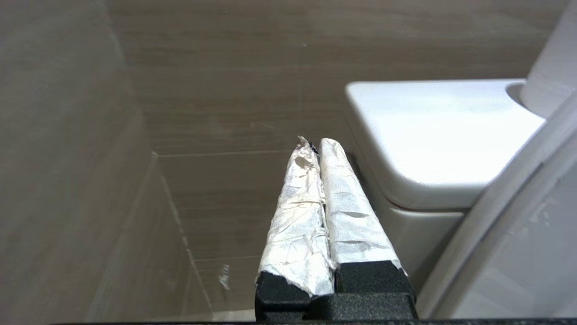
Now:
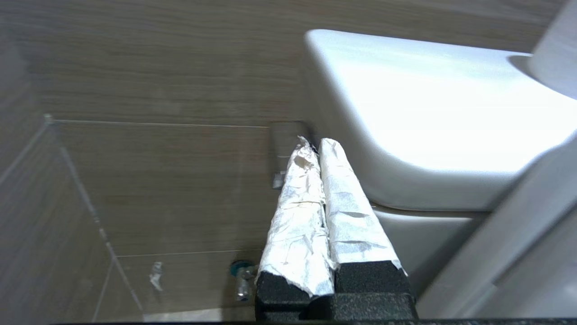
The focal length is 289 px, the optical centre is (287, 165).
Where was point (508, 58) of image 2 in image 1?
[506, 88]
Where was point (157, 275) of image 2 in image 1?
[226, 276]
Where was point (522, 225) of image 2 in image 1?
[489, 215]
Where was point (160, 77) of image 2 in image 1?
[234, 119]
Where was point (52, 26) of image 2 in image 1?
[163, 92]
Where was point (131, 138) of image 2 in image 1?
[211, 165]
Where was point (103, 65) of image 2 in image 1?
[194, 113]
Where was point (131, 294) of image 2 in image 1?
[204, 294]
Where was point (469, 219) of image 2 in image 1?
[461, 215]
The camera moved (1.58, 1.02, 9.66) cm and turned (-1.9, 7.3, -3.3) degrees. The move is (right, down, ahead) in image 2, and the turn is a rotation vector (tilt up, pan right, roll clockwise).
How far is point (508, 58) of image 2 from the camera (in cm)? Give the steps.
Match in image 1: (506, 88)
Lens distortion: too large to triangulate
Depth: about 25.3 cm
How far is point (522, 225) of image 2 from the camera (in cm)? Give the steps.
Match in image 1: (489, 215)
Lens distortion: too large to triangulate
Depth: about 11.4 cm
